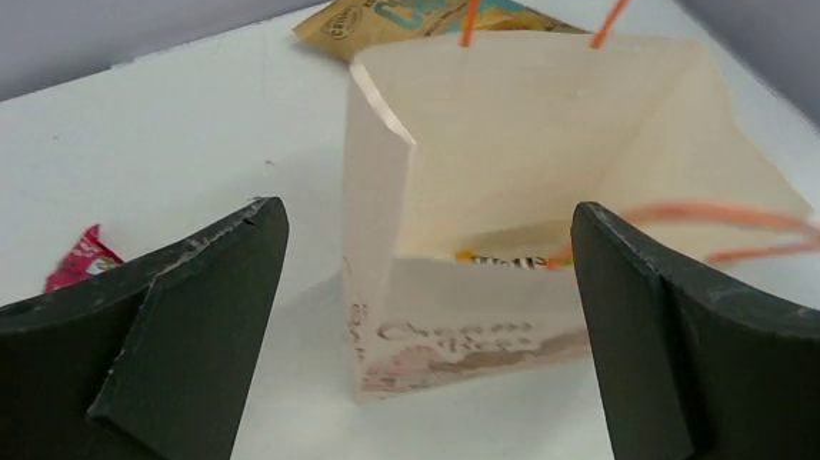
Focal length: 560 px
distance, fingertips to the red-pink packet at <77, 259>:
39.5 centimeters.
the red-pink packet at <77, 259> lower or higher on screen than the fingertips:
Lower.
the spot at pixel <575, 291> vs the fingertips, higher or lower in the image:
Lower.
